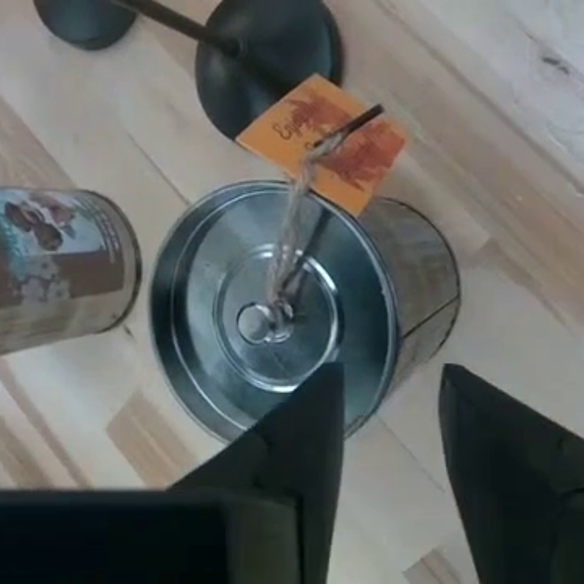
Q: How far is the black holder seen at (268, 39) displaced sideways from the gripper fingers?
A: Approximately 41 mm left.
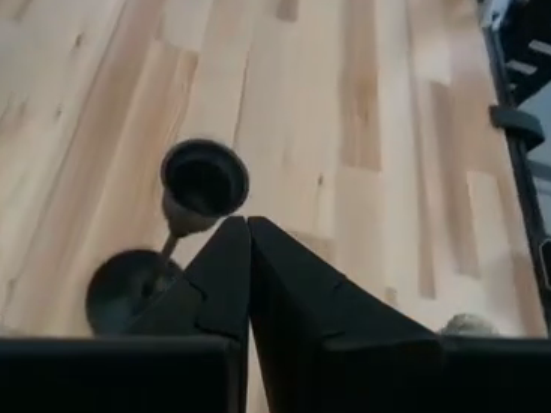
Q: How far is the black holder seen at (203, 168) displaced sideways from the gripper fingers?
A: Approximately 11 mm left.
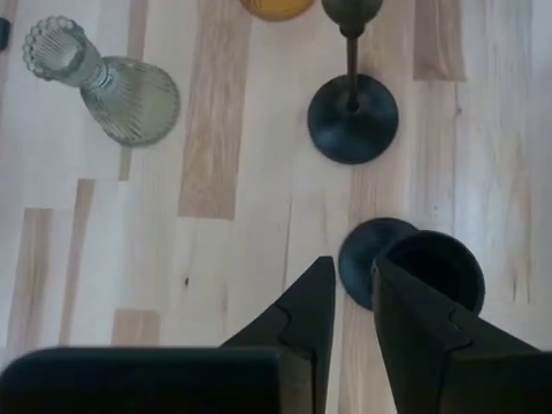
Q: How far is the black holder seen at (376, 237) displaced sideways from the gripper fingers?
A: Approximately 28 mm right.
